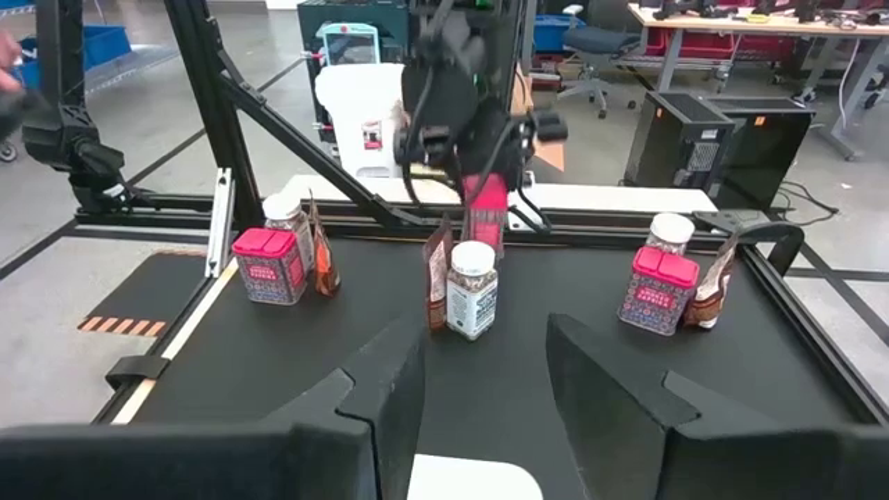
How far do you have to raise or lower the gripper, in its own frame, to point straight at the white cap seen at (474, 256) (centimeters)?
down by 11.2

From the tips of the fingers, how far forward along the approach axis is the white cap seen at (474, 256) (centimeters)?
34.0

